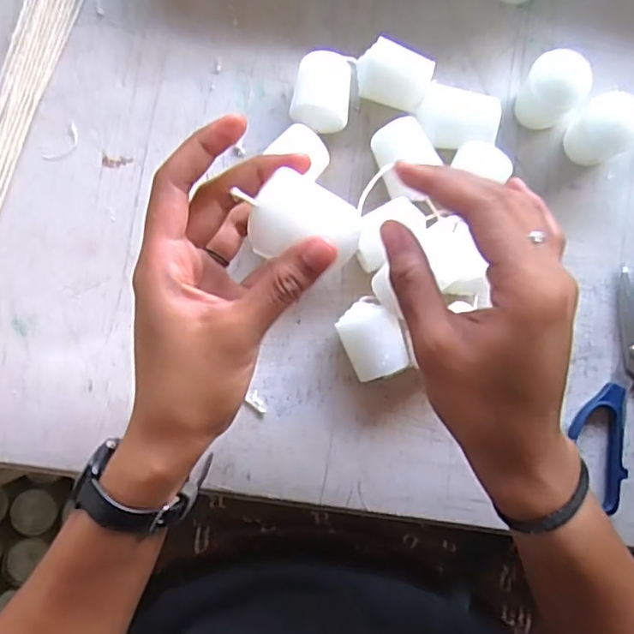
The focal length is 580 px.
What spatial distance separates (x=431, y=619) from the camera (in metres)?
0.375

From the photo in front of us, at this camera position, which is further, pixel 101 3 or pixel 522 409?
pixel 101 3

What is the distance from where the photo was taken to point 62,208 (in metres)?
0.393

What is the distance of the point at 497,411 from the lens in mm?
248

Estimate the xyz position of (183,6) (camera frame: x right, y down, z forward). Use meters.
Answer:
(-0.094, -0.220, 0.413)

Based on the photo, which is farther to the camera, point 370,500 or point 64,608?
point 370,500

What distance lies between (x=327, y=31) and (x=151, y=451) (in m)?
0.320

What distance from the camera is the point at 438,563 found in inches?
17.09

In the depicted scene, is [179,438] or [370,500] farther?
[370,500]

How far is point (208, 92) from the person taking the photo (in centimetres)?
40.8

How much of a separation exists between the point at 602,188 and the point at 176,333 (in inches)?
12.81

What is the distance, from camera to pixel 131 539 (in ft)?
0.945

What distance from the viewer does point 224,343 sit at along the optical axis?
10.09 inches

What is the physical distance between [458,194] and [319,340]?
0.562ft

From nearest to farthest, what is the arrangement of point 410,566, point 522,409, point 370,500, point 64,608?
1. point 522,409
2. point 64,608
3. point 370,500
4. point 410,566

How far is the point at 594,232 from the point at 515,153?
0.079m

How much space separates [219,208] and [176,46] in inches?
7.84

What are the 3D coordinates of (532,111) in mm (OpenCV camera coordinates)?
(145, -138, 391)

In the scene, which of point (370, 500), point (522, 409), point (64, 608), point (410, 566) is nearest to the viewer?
point (522, 409)

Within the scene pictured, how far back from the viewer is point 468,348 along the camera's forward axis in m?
0.243

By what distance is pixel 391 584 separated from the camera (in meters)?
0.396

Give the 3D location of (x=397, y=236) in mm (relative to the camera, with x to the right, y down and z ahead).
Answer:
(36, -36, 261)

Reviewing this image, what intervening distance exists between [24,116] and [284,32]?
0.190 m
